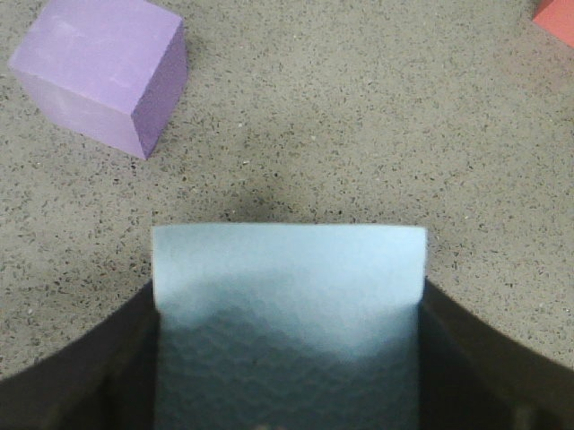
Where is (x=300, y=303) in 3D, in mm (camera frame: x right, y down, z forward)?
(3, 23, 93)

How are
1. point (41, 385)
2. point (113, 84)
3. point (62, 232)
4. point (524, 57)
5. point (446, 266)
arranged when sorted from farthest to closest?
point (524, 57)
point (446, 266)
point (62, 232)
point (113, 84)
point (41, 385)

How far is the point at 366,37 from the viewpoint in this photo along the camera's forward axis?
313 mm

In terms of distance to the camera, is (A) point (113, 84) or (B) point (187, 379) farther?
(A) point (113, 84)

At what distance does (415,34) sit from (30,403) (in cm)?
32.5

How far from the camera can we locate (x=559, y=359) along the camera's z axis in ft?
0.897

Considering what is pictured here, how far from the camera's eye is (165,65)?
0.223m

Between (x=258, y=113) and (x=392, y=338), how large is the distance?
8.20 inches

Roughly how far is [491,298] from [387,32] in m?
0.194

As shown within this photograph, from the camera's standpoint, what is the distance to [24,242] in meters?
0.234

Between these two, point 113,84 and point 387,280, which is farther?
point 113,84

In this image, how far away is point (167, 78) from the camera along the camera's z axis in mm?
234

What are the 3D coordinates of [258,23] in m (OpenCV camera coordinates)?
(-0.020, -0.116, 0.299)

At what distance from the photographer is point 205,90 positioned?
0.913 ft

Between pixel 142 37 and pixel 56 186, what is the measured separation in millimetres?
97

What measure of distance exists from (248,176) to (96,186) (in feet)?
0.283

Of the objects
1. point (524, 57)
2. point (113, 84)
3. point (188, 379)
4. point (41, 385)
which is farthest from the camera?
point (524, 57)

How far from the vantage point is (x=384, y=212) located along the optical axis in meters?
0.278

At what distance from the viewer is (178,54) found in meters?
0.236

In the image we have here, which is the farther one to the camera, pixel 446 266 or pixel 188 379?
pixel 446 266

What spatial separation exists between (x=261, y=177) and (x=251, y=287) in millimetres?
179

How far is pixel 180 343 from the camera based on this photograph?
3.62 inches

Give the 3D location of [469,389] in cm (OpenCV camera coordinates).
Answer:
(3.0, 3.2, 7.4)
